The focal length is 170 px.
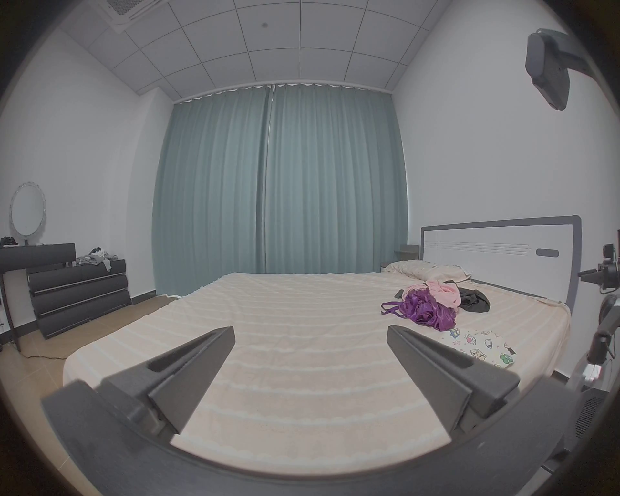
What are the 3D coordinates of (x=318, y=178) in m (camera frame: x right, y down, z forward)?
(0.101, -0.781, 1.784)

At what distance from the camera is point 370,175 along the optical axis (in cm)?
181.4

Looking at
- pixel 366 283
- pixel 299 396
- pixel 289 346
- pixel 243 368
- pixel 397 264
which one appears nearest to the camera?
pixel 299 396

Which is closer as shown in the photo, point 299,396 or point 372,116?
point 299,396

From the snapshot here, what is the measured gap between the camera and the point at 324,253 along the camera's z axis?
71.49 inches

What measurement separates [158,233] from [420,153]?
331.7 centimetres

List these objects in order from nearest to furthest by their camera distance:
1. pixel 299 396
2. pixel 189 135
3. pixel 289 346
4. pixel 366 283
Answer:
pixel 299 396, pixel 289 346, pixel 366 283, pixel 189 135

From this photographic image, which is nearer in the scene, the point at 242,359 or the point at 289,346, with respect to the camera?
the point at 242,359

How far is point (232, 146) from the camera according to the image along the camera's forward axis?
67.62 inches

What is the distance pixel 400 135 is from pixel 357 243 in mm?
1611

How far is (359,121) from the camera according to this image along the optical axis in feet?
5.855

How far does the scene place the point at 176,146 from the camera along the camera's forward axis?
1676 millimetres

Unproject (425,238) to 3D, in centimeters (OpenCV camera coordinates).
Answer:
(121.7, -10.2, 153.9)

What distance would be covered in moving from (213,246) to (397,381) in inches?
77.72

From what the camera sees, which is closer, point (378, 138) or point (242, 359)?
point (242, 359)

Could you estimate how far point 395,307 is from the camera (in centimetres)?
68.7

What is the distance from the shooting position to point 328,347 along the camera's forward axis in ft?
1.502

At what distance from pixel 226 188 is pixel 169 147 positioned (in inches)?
48.06

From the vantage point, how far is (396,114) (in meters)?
1.800

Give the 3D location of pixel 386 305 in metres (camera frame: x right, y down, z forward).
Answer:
(0.369, 0.276, 0.734)

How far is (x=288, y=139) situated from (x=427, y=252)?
78.04 inches

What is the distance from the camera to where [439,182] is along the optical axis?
130.1 cm

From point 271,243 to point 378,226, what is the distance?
1.245 m
